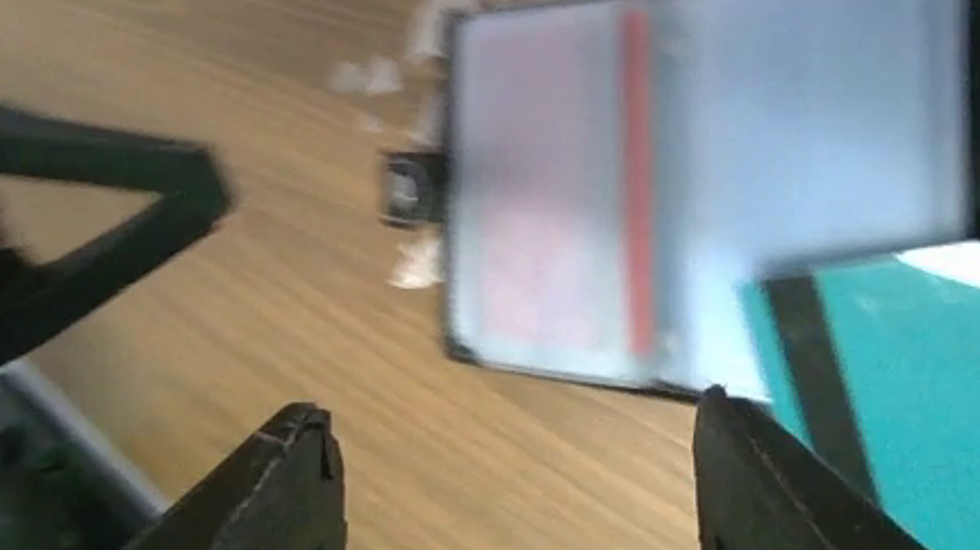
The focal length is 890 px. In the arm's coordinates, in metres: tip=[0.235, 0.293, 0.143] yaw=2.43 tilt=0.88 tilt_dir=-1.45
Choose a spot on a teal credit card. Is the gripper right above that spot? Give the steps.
Teal credit card: pixel (899, 364)
Going straight down, the gripper lands at: (885, 342)
Gap right in the picture ≈ 0.003 m
Gap up in the picture ≈ -0.004 m
Picture right, in the arm's axes = (cos(yaw), sin(yaw)) = (cos(2.43), sin(2.43)) = (-0.757, 0.653)
Picture up, in the arm's axes = (-sin(yaw), cos(yaw)) = (-0.653, -0.757)
Move = gap right * picture right + gap up * picture up = 0.003 * (-0.757, 0.653) + (-0.004) * (-0.653, -0.757) = (0.000, 0.005) m
Goal = tip + move = (0.235, 0.293) + (0.000, 0.005) = (0.235, 0.298) m
Length of the move = sqrt(0.000^2 + 0.005^2) = 0.005 m
Lined up (within 0.02 m)? 0.005 < 0.02, so yes
